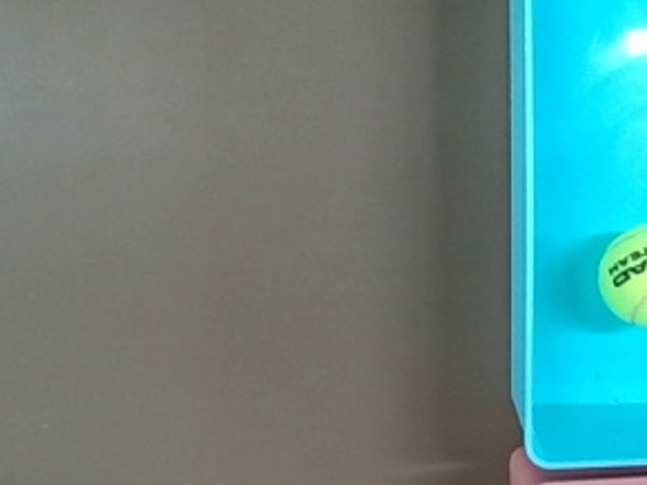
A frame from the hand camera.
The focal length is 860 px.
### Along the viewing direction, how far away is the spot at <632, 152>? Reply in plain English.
Relative to the camera, the spot at <632, 152> sits at a depth of 57.1 centimetres.

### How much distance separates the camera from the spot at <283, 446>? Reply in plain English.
The spot at <283, 446> lies at roughly 59.3 centimetres from the camera.

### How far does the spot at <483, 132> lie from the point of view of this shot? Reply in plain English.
As far as I can tell, the spot at <483, 132> is 57.5 centimetres from the camera.

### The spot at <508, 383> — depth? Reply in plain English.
The z-distance from the camera to the spot at <508, 383> is 58.5 centimetres.

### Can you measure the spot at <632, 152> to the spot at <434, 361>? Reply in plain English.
The distance separating the spot at <632, 152> and the spot at <434, 361> is roughly 19.2 centimetres.

